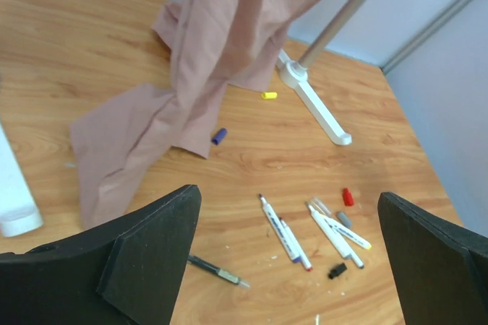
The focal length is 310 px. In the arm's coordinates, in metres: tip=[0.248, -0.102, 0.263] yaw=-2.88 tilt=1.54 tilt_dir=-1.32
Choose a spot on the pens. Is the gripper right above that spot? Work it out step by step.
Pens: pixel (278, 227)
Spot straight below the gripper: (152, 299)
Gap right in the picture ≈ 0.144 m
Gap up in the picture ≈ 0.119 m
Picture right, in the arm's axes = (cos(yaw), sin(yaw)) = (cos(-2.88), sin(-2.88)) = (-0.966, -0.259)
Picture up, in the arm's axes = (-sin(yaw), cos(yaw)) = (0.259, -0.966)
Move = gap right × picture right + gap up × picture up = 0.144 × (-0.966, -0.259) + 0.119 × (0.259, -0.966) = (-0.108, -0.152) m
Goal = tip + move = (0.248, -0.102) + (-0.108, -0.152) = (0.140, -0.254) m
Length of the move = √((-0.108)² + (-0.152)²) = 0.186 m
Lined up (within 0.02 m)? 0.186 ≥ 0.02, so no
